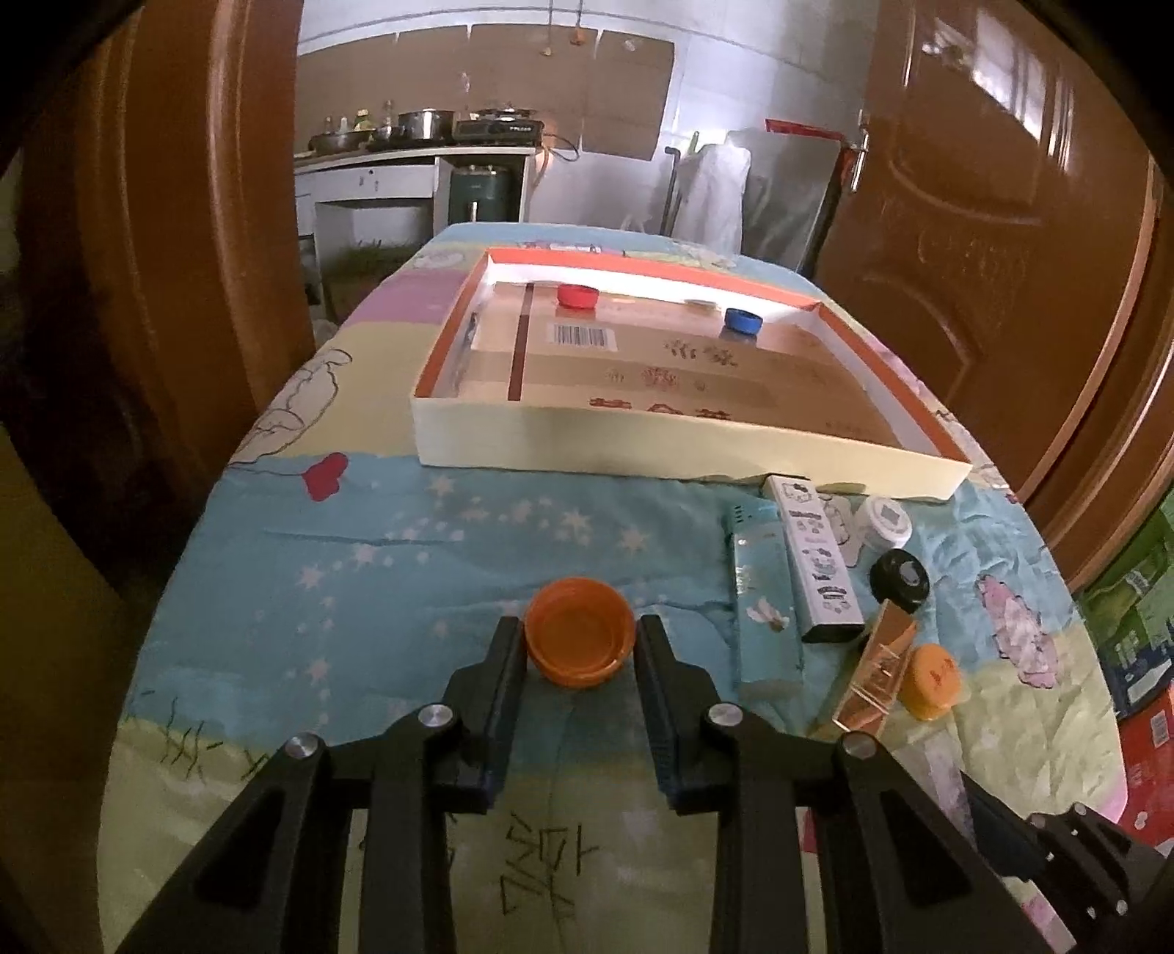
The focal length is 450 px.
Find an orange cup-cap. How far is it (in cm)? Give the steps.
Location: (580, 627)
Opposite edges: (579, 577), (579, 687)
Apparent size = 687 - 577 = 110 px
Physical size ≈ 3.0 cm
Depth = focal length × physical size / apparent size = 450 × 3.0 / 110 = 12.3 cm
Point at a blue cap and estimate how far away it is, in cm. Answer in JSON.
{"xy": [748, 323], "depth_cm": 30.5}
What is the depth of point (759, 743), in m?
0.069
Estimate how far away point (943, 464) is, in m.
0.187
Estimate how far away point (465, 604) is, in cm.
13.7
